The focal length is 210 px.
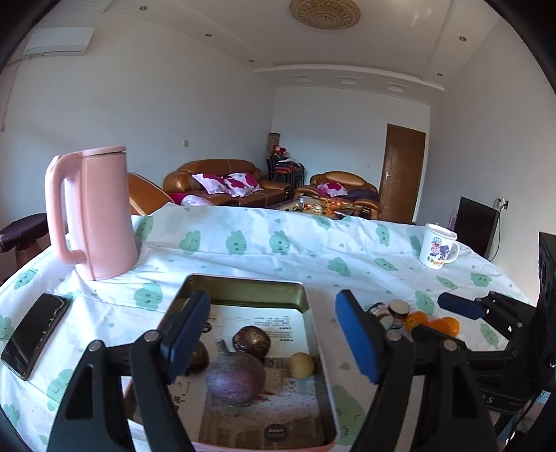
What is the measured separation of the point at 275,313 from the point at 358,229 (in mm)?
336

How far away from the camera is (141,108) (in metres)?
1.79

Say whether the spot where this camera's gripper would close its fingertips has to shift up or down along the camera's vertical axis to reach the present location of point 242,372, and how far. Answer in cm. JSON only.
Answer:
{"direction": "down", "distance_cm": 6.7}

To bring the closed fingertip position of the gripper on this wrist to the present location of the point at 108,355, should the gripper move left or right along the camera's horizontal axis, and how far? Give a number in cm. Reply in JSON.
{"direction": "left", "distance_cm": 7.1}

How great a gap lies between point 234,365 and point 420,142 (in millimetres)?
4913

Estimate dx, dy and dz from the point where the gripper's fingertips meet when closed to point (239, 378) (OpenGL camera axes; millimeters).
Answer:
(-24, -71, -3)

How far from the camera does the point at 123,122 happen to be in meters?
1.67

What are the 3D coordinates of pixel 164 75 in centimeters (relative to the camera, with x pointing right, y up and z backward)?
(-136.7, 207.4, -185.1)

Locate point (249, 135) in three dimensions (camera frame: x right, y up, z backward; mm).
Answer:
(-445, 2058, -3907)

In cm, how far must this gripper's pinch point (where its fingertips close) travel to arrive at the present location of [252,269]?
24.7

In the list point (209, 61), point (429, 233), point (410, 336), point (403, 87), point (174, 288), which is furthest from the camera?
point (403, 87)

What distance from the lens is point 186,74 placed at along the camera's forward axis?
6.987 feet

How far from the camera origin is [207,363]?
17.2cm

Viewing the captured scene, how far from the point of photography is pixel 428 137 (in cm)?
316.6

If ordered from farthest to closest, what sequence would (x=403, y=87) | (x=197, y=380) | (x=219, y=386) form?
(x=403, y=87)
(x=197, y=380)
(x=219, y=386)

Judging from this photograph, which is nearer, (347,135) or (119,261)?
(119,261)

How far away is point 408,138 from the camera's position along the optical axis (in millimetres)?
3393

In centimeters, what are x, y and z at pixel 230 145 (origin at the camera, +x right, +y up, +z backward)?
(-74.0, 164.5, -348.6)

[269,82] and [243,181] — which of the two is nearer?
[243,181]

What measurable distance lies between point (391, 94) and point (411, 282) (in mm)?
4760

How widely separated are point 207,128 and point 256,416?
3462mm

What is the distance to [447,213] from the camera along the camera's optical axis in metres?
2.30

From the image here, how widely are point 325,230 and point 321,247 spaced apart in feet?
0.14

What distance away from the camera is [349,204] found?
285.1cm

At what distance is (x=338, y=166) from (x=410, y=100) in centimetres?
235.9

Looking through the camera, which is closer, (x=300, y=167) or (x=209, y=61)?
(x=209, y=61)

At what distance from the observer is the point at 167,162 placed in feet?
7.98
